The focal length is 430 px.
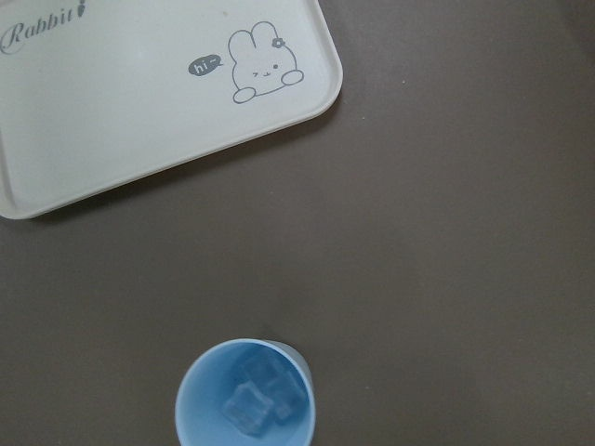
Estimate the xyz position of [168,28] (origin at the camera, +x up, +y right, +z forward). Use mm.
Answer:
(165, -111, 367)

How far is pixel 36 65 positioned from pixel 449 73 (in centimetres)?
35.1

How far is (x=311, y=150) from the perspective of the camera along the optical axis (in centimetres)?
33.4

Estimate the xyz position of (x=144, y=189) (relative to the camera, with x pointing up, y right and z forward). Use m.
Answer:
(0.026, -0.124, 0.346)

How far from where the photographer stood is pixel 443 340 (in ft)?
0.978

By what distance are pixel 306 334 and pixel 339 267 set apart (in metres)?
0.054

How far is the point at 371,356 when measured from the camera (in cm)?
30.2

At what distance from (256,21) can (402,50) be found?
122 millimetres

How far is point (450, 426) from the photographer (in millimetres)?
288

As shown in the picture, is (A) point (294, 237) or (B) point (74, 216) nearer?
(A) point (294, 237)

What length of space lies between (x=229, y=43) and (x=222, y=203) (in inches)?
5.33

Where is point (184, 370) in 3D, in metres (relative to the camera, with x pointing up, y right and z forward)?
(-0.110, -0.084, 0.317)

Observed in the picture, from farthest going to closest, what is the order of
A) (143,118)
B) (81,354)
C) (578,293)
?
1. (143,118)
2. (81,354)
3. (578,293)

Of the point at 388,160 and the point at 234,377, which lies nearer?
the point at 234,377

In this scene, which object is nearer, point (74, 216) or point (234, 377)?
point (234, 377)

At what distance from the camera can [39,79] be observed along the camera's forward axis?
0.375 metres

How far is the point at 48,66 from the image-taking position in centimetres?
37.6

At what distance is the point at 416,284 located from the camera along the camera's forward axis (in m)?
0.307

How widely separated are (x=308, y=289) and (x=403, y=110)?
155mm

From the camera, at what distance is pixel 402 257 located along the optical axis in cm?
31.1

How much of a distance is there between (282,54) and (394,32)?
9.1 cm

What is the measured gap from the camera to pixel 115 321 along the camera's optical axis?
1.083 ft

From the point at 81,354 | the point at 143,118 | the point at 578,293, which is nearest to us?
the point at 578,293
